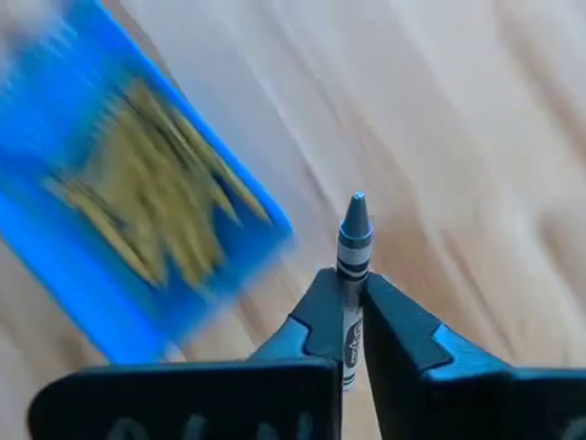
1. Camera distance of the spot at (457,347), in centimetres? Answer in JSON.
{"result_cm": 6.4}
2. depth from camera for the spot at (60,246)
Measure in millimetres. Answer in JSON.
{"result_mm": 226}
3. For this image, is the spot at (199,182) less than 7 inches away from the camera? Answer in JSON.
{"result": false}
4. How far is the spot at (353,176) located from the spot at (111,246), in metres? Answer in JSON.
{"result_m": 0.156}
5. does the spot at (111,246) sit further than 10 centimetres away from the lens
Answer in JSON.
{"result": true}
